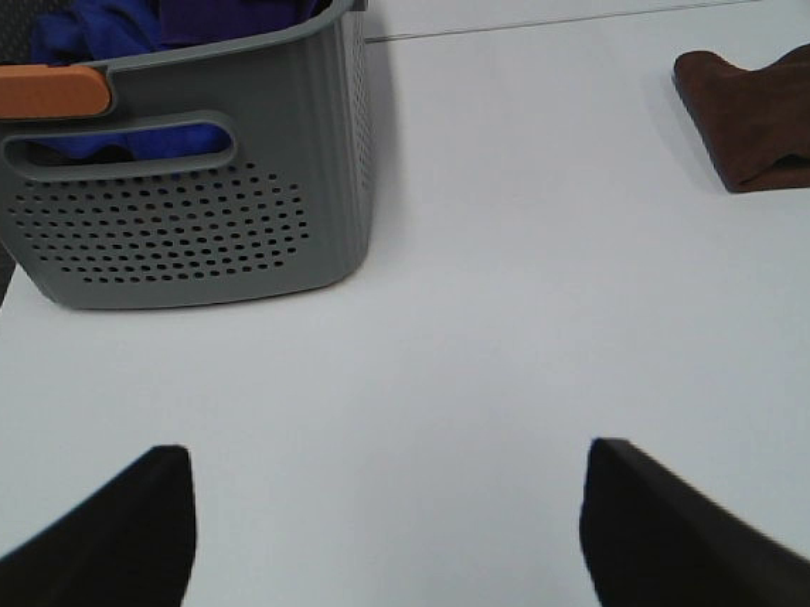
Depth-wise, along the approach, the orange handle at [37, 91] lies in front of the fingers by 10 in.
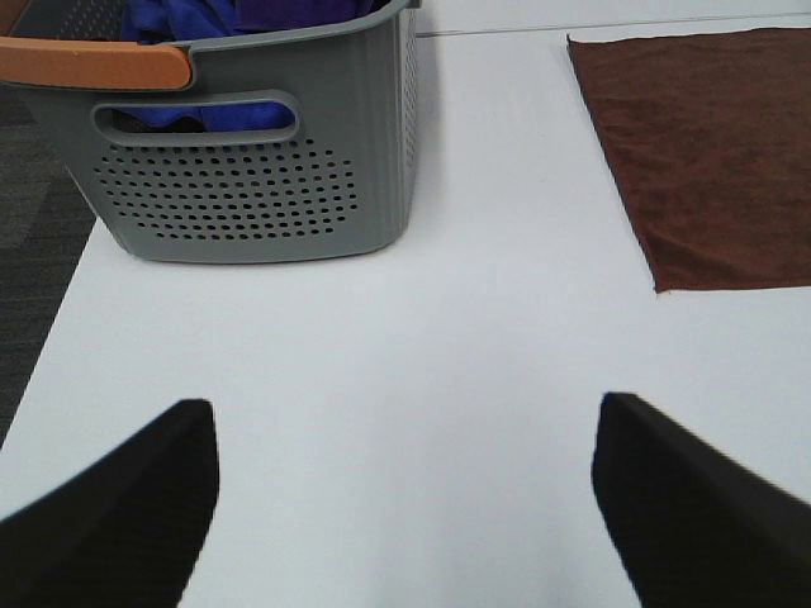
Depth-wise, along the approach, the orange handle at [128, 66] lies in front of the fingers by 10 in.
